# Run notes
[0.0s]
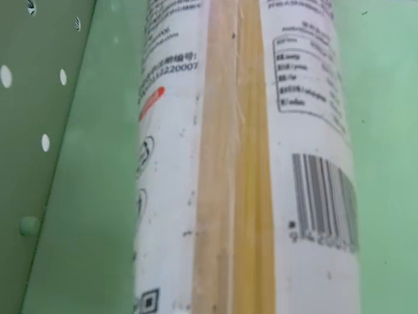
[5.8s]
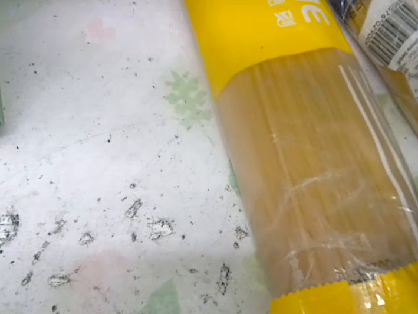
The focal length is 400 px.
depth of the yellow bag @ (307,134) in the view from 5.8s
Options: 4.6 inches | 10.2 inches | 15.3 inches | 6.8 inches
6.8 inches
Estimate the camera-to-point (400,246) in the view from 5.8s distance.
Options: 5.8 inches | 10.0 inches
5.8 inches
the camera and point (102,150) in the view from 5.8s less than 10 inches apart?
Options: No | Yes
Yes
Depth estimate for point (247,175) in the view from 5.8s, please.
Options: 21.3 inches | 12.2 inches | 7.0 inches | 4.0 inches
7.0 inches
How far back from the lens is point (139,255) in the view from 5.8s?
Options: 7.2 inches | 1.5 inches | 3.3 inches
7.2 inches
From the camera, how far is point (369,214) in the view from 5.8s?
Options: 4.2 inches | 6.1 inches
6.1 inches
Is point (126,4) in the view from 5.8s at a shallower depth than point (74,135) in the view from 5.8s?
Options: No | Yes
No
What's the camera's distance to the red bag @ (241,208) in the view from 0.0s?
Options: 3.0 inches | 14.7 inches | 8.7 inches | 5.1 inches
3.0 inches
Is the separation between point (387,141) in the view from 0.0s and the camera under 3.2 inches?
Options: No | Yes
No
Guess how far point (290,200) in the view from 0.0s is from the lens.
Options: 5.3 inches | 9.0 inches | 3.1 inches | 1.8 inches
3.1 inches
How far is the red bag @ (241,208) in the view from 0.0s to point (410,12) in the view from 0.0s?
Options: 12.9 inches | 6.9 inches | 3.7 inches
6.9 inches
